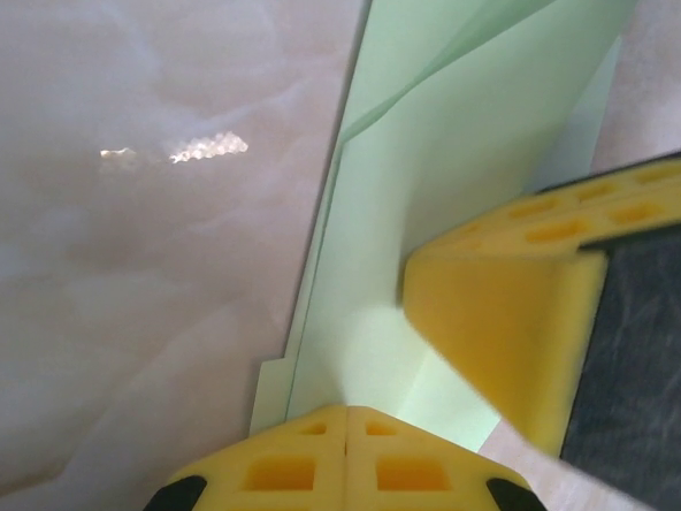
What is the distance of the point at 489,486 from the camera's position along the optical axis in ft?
0.200

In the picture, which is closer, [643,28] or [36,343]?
[36,343]

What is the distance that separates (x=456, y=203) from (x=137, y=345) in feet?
0.231

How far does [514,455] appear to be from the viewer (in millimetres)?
146

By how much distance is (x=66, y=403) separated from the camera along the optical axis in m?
0.061

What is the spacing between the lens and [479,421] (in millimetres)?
127

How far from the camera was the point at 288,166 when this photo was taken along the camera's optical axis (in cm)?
7.4

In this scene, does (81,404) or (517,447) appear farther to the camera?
(517,447)

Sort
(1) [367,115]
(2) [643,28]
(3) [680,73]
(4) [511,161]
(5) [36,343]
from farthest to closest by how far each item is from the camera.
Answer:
1. (3) [680,73]
2. (2) [643,28]
3. (4) [511,161]
4. (1) [367,115]
5. (5) [36,343]

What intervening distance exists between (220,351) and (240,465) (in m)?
0.018

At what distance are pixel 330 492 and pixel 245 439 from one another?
25 mm

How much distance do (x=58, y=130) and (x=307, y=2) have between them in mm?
41

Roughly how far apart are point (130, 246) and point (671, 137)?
0.194 metres

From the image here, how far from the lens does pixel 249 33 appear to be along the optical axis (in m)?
0.066

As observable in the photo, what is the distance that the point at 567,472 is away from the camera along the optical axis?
17.7 cm

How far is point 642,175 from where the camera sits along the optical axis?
8.9 cm

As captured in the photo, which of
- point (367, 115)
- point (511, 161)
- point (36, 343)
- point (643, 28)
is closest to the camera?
point (36, 343)

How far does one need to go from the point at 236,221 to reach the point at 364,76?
0.112 feet

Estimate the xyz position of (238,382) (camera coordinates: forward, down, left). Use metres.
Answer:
(0.077, 0.022, 0.017)

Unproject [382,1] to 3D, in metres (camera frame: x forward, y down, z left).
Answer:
(0.078, -0.044, -0.007)

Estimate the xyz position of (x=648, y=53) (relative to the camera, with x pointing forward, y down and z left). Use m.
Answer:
(0.144, -0.065, -0.099)

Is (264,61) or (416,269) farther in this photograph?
(416,269)

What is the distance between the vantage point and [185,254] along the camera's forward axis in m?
0.067
